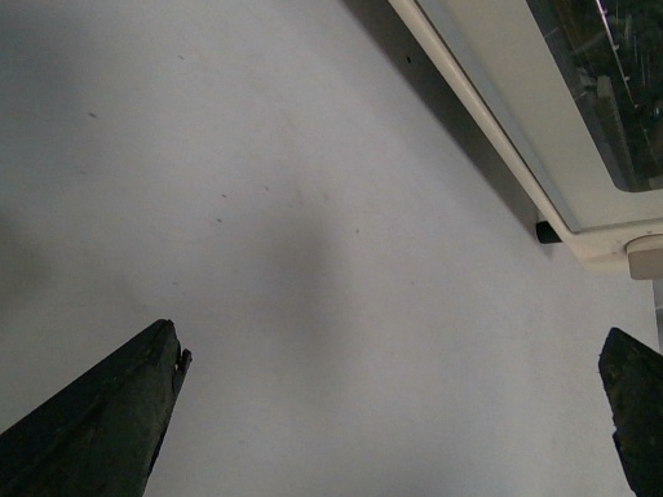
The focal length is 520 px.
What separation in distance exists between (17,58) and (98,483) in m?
0.088

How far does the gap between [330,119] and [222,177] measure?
0.204 feet

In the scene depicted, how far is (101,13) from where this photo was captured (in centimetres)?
12.5

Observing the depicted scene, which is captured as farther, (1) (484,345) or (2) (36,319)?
(1) (484,345)

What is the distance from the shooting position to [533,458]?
31.6 centimetres

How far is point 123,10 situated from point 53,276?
7.0 centimetres

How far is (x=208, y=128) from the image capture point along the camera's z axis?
0.146 meters

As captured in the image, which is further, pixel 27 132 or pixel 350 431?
pixel 350 431

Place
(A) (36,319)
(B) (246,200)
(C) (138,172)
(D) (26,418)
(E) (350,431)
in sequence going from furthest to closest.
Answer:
(E) (350,431) > (B) (246,200) > (C) (138,172) > (A) (36,319) > (D) (26,418)

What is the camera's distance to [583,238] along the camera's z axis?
0.328 m

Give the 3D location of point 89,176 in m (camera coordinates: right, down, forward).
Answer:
(-0.055, -0.016, 0.117)

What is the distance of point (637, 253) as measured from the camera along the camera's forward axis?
32.3cm

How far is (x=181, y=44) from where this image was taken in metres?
0.143

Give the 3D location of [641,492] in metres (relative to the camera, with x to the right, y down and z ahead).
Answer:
(0.053, 0.042, 0.088)

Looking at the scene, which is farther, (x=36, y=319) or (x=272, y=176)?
(x=272, y=176)

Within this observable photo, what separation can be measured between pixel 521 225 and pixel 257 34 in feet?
0.842

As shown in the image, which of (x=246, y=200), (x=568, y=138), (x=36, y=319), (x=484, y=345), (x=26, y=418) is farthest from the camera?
(x=484, y=345)

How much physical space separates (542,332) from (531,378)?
4.5 centimetres

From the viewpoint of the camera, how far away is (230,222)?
14.7 centimetres

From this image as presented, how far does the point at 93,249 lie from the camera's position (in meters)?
0.115

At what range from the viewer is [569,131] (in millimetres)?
239

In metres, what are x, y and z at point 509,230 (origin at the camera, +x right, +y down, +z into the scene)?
(0.119, -0.012, 0.343)

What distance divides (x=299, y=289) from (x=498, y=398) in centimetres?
17.2
